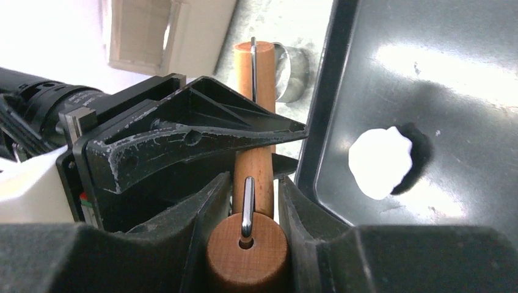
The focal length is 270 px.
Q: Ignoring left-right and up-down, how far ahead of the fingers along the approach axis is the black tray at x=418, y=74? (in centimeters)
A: 12.0 centimeters in the pointing direction.
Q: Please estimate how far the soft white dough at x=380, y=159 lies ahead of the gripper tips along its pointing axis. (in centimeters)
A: Roughly 6.7 centimeters.
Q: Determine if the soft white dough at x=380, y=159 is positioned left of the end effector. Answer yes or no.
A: No.
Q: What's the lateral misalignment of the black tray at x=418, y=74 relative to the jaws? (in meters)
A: 0.144 meters right, roughly.
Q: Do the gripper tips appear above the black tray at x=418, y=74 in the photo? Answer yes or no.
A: No.
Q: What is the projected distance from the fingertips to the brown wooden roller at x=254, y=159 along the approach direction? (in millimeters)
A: 12 millimeters forward.
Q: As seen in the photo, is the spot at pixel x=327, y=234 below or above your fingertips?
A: The spot at pixel x=327, y=234 appears below the fingertips in the photo.
